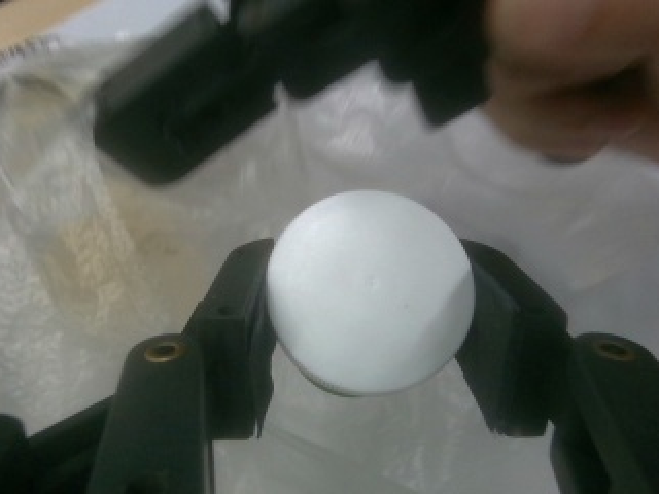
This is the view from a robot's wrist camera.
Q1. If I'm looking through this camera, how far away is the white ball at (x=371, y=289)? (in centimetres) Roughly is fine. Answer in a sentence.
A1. The estimated depth of the white ball at (x=371, y=289) from the camera is 8 cm.

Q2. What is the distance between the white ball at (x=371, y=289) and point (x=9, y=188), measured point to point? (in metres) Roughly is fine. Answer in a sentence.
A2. Point (x=9, y=188) lies at a distance from the white ball at (x=371, y=289) of about 0.22 m.

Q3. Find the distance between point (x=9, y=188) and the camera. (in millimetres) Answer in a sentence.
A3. The camera is separated from point (x=9, y=188) by 222 mm.

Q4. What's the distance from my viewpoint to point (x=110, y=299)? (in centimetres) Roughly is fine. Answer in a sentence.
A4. Point (x=110, y=299) is at a depth of 20 cm.

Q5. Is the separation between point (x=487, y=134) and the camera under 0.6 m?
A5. Yes.

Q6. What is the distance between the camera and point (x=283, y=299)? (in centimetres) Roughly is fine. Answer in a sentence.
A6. Point (x=283, y=299) is at a depth of 8 cm.

